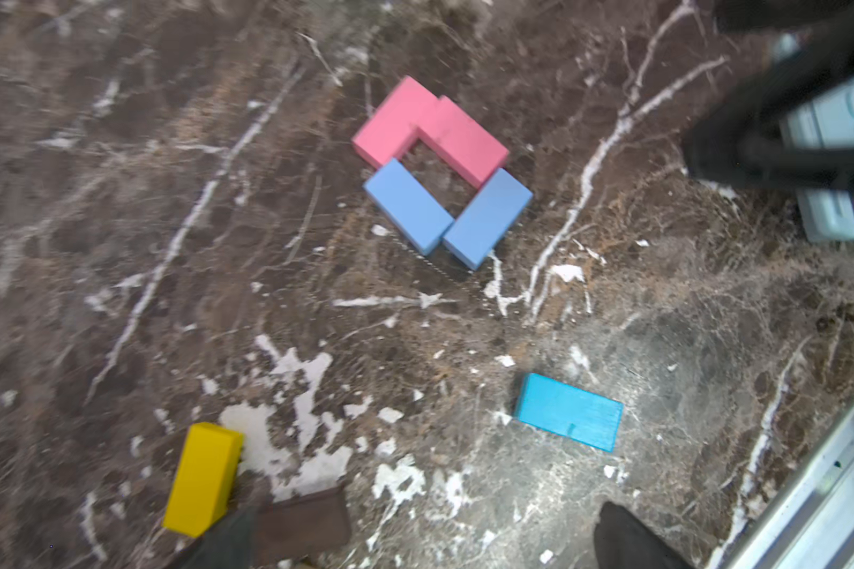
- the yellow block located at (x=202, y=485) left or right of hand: left
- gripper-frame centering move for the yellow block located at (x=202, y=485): left: 141 millimeters; down: 102 millimeters
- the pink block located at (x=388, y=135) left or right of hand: left
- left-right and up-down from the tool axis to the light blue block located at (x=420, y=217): left: 3 millimeters; up: 36 millimeters
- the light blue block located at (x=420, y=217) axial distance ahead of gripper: 184 millimeters
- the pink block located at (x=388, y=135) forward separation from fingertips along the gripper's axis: 216 millimeters
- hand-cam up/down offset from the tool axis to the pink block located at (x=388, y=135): up: 82 millimeters
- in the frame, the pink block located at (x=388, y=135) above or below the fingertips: above
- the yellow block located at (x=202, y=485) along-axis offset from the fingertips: 97 millimeters
